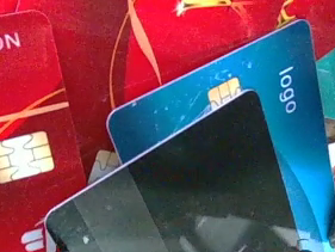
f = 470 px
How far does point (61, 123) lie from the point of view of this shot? 9.2 centimetres
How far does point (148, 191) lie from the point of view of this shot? 10.2 centimetres
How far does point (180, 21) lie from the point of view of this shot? 9.5 centimetres
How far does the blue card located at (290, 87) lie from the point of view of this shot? 11.1 centimetres
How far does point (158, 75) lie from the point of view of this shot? 9.7 centimetres
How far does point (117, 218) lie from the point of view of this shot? 10.1 centimetres
